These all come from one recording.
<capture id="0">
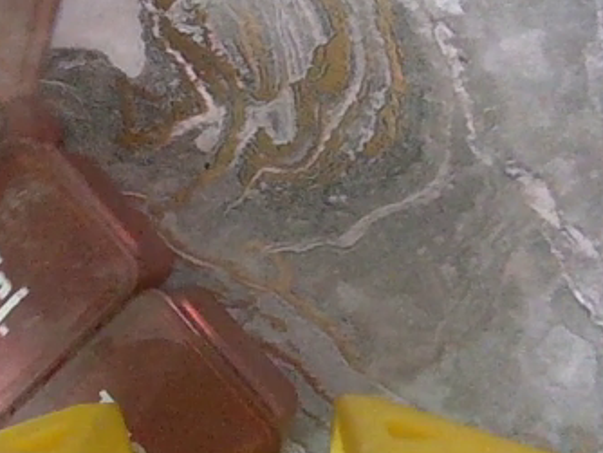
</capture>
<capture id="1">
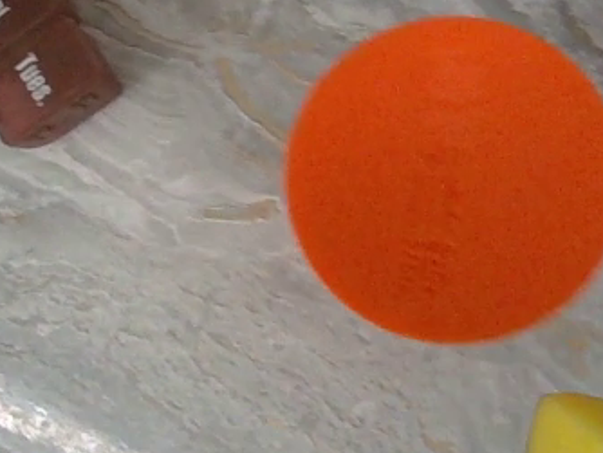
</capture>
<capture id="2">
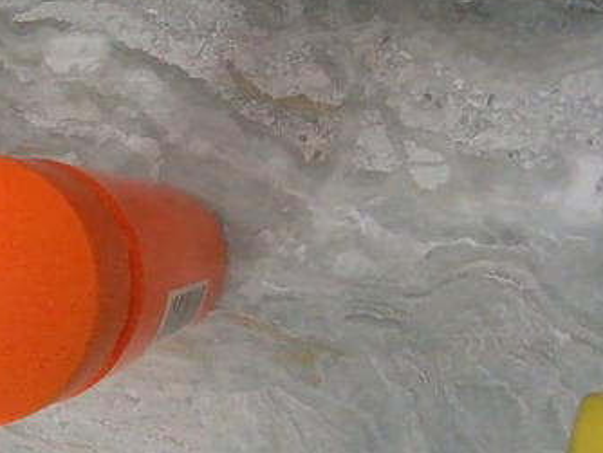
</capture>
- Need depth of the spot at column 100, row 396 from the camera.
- about 23.5 cm
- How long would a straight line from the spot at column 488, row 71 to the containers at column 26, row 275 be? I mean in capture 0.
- about 7.4 cm
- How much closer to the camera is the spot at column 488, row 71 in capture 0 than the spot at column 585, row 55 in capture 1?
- 10.3 cm
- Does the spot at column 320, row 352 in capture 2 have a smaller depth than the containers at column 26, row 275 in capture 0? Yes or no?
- no
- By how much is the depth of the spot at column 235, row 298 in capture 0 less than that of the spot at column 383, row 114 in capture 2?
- 11.2 cm
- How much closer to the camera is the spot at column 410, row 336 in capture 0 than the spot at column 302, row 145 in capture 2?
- 11.7 cm
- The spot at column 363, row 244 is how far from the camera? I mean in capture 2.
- about 22.7 cm
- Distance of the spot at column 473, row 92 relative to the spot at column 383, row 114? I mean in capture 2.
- about 2.8 cm
